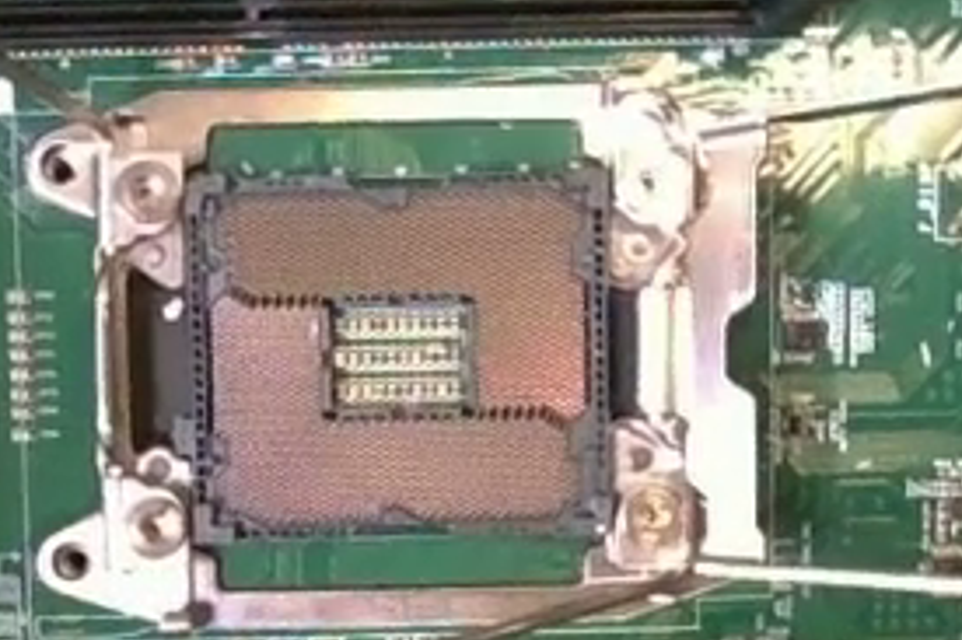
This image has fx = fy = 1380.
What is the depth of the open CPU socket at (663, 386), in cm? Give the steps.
Physical span ≈ 7.0 cm
Opposite edges: (653, 86), (670, 583)
Span in the image = √((670 − 653)² + (583 − 86)²) = 497 px
Depth = focal length × physical span ÷ span in the image = 1380 × 7.0 ÷ 497 = 19.4 cm
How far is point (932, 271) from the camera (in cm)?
19.7
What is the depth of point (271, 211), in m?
0.195
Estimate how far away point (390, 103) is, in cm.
19.5
